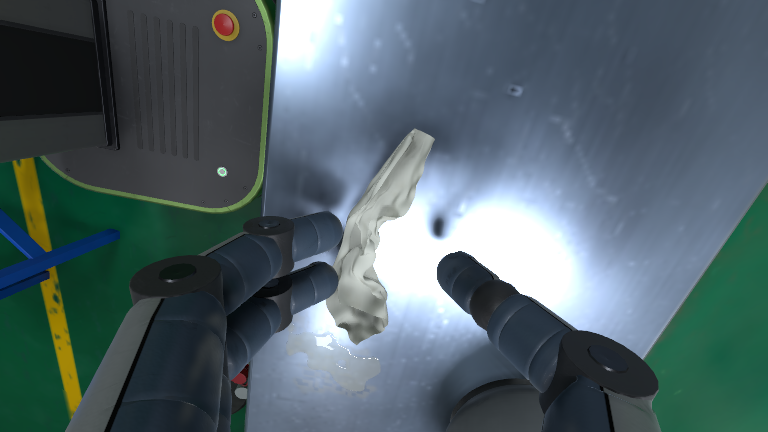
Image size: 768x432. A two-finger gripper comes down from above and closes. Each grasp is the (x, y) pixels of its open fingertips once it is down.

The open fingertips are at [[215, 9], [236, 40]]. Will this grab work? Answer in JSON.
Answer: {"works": true}

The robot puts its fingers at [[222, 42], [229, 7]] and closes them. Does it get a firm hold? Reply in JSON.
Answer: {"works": true}

